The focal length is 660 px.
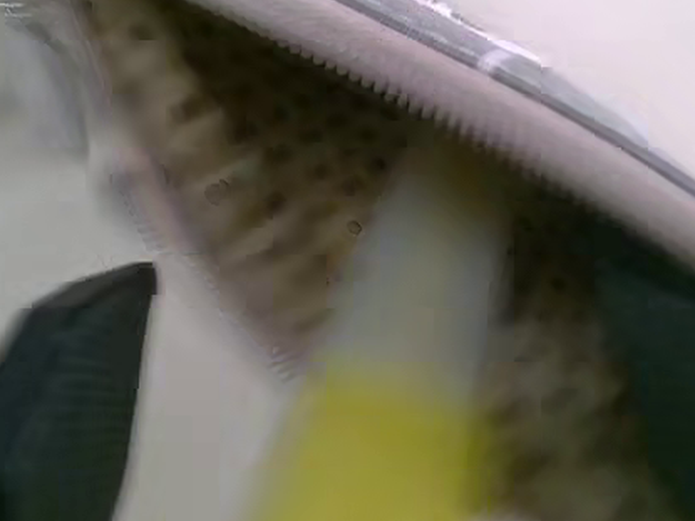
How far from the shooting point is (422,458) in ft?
0.28

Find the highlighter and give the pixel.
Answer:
(369, 464)

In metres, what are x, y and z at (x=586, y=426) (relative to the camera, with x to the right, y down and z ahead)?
(0.033, 0.023, 0.093)

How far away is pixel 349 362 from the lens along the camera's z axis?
0.09 m

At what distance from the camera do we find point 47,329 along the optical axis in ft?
0.23

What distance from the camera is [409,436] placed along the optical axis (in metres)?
0.09

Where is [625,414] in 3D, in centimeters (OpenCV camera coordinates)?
(3.7, 2.1, 9.1)

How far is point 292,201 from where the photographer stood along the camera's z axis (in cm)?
10.8

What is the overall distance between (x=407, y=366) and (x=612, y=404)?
0.03 meters

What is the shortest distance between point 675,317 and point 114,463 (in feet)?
0.22

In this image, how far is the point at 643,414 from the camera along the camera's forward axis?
85mm

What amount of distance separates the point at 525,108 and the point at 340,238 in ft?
0.16

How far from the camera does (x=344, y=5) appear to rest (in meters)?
0.07

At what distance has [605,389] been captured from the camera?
92 mm
